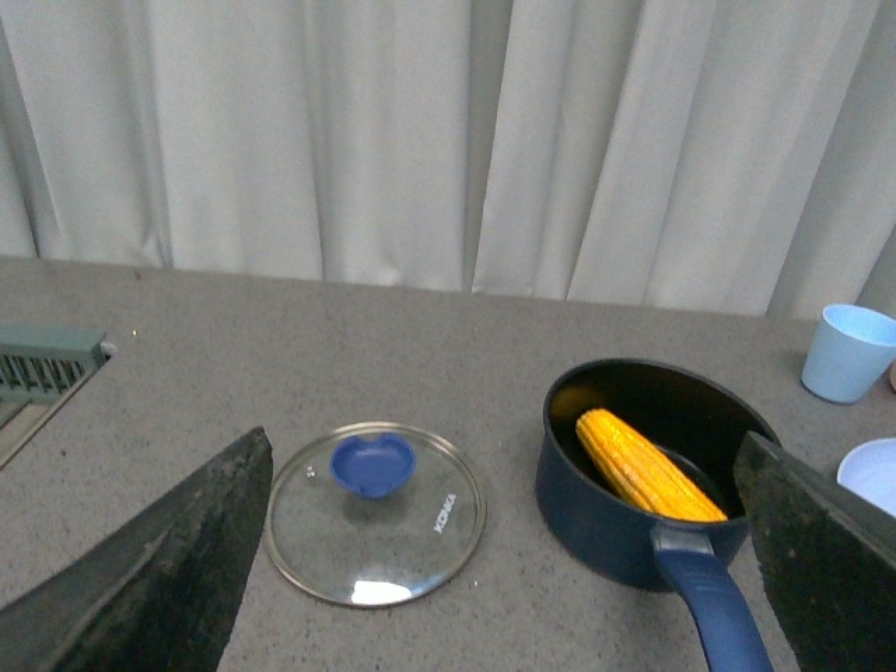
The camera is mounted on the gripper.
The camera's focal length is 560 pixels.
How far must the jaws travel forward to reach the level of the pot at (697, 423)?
Something like 29.0 centimeters.

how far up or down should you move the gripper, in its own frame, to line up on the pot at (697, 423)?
The gripper should go 22.1 centimeters down.

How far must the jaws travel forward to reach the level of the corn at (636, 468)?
Something like 22.8 centimeters.

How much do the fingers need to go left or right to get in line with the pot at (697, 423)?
Just about 19.9 centimeters right.

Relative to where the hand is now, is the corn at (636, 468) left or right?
Right, I think.

